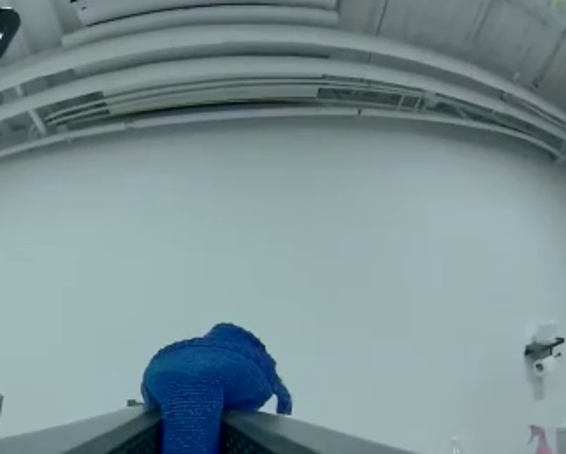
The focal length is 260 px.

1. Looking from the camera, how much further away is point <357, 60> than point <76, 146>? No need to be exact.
About 9 inches further away.
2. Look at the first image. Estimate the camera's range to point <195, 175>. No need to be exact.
About 50 inches.
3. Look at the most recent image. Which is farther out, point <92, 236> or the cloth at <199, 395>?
Point <92, 236> is further away.
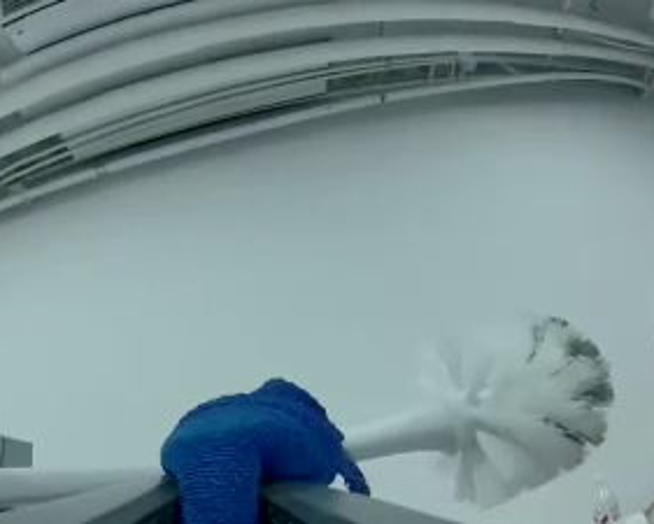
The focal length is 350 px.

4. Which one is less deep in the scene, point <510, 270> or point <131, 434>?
Point <131, 434> is in front.
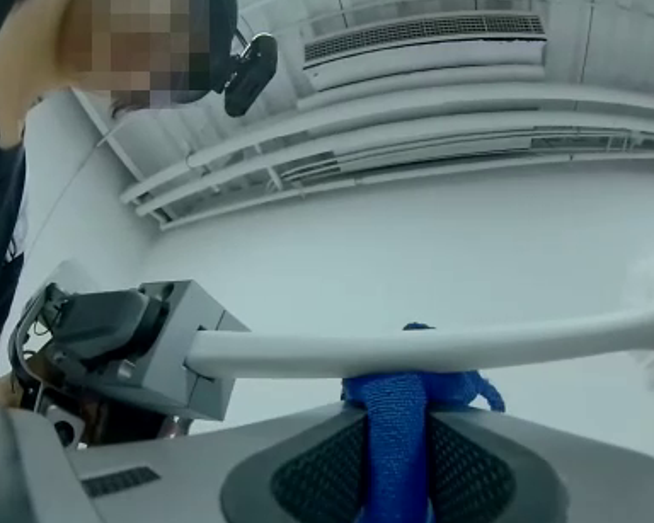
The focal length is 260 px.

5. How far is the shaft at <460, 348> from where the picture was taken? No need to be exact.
It's 3 inches away.
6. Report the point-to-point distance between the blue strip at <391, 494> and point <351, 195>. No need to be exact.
About 65 inches, straight-line.
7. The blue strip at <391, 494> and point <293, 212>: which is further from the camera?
Point <293, 212> is deeper.
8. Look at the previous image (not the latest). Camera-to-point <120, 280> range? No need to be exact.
It's roughly 43 inches from the lens.
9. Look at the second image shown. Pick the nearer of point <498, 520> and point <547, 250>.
I'd say point <498, 520>.
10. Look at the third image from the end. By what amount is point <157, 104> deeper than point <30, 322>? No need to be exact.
The gap is 28 inches.
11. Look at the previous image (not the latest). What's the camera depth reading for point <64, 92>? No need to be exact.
Approximately 43 inches.
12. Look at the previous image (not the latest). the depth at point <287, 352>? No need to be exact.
About 39 inches from the camera.
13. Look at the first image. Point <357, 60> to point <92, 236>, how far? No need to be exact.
About 67 inches.
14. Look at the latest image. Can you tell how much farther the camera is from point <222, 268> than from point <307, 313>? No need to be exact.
Around 20 inches deeper.
